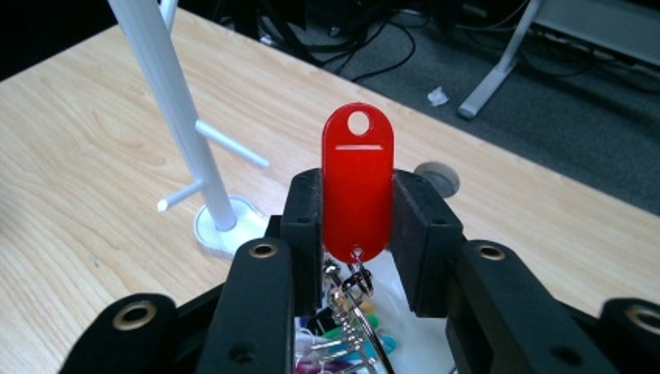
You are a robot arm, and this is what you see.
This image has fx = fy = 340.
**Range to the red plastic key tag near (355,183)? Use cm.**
10.7 cm

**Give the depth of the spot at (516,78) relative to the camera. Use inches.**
58.2 in

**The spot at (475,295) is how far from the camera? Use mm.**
64 mm

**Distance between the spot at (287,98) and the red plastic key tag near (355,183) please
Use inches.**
14.0 in

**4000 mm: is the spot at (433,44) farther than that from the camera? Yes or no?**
No

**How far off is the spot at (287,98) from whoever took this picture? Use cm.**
43.8 cm

